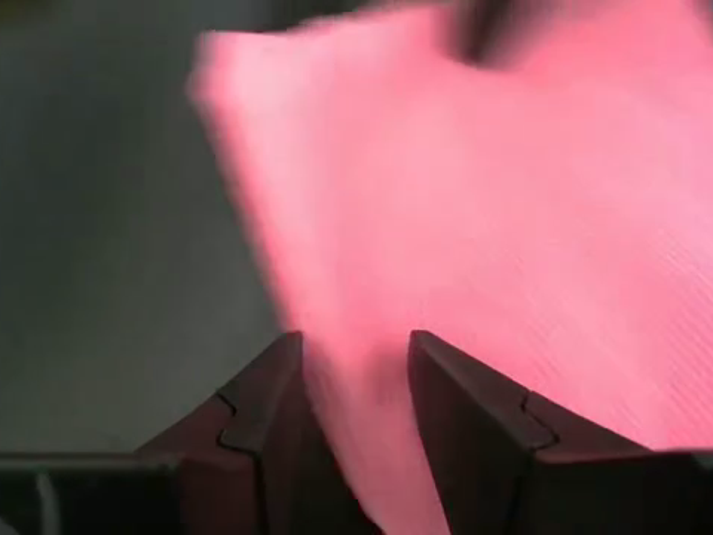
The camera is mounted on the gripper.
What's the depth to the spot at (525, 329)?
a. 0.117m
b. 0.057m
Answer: a. 0.117m
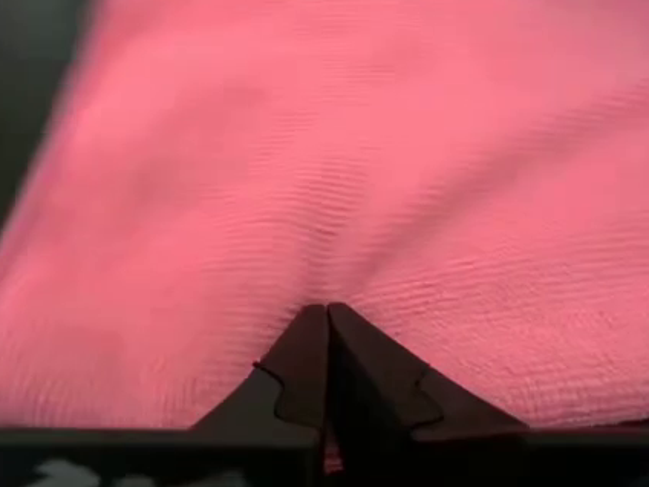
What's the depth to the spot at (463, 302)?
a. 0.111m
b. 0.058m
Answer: a. 0.111m
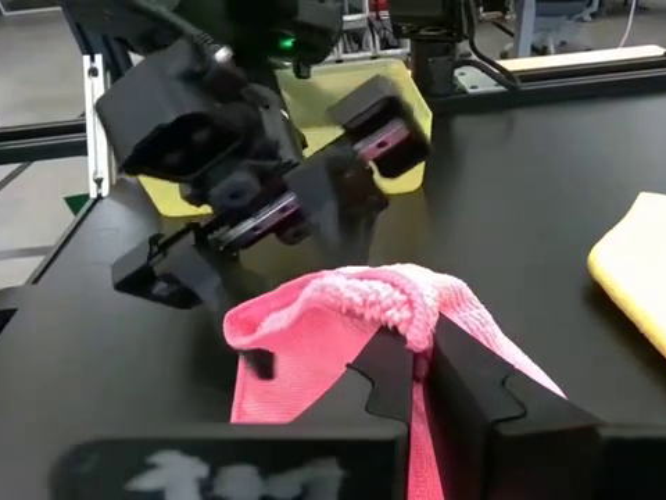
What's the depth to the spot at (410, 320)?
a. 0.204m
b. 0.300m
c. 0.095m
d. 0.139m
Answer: c. 0.095m
